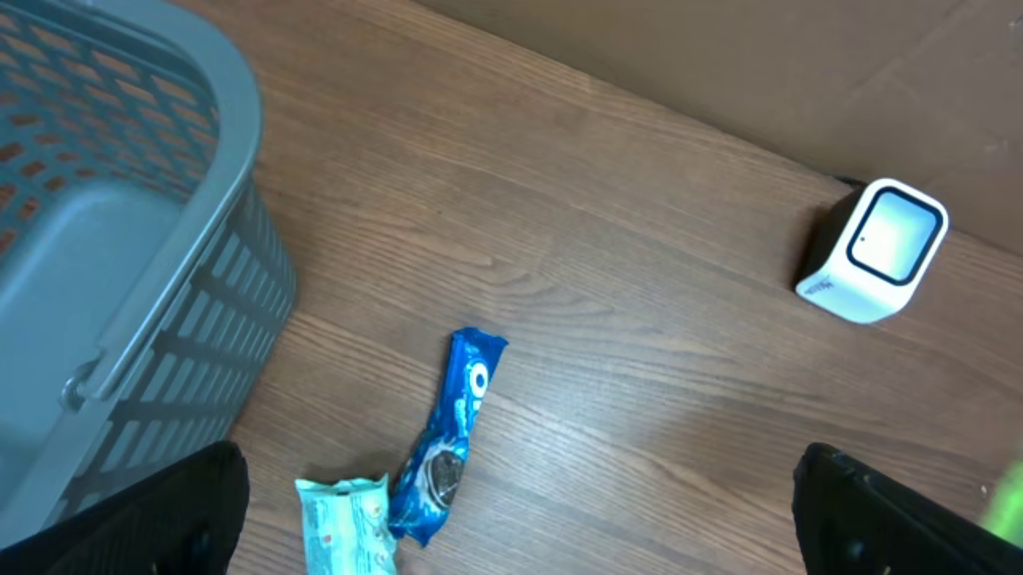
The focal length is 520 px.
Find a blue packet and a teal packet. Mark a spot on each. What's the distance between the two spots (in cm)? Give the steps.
Blue packet: pixel (427, 484), depth ≈ 42.9 cm
Teal packet: pixel (349, 540), depth ≈ 40.8 cm
Difference across the image ≈ 7.0 cm
Depth difference = 42.9 − 40.8 = 2.1 cm
Straight-line distance = √(difference across the image² + depth difference²) = √(7.0² + 2.1²) = 7.3 cm
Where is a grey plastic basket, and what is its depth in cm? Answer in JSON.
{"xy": [147, 273], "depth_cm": 21.6}
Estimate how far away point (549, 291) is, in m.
0.52
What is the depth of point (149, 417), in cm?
26.8
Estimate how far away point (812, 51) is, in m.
0.48
